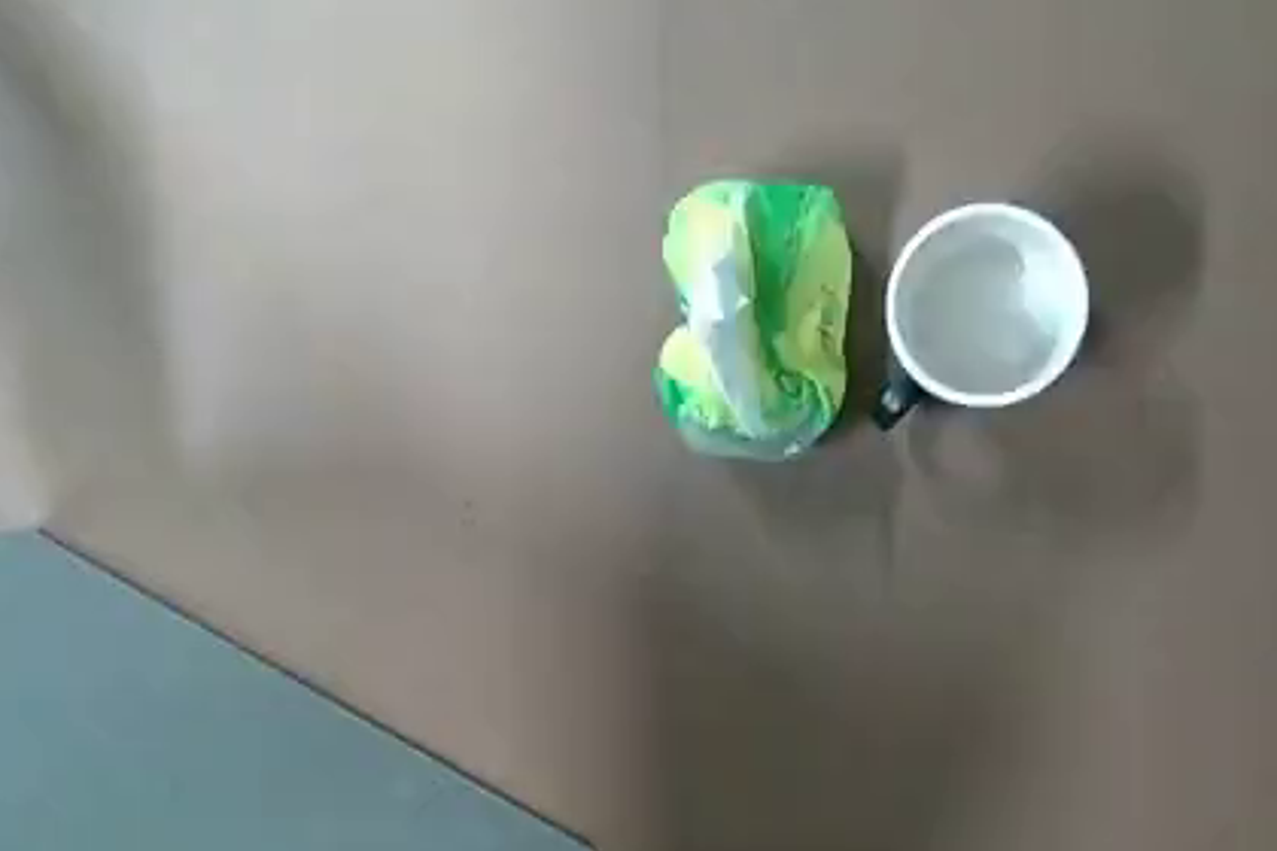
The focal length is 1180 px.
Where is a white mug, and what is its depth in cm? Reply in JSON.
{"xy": [989, 284], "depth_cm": 63.6}
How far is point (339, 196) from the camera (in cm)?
67.0
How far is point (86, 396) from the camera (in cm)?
69.7
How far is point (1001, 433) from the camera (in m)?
0.646
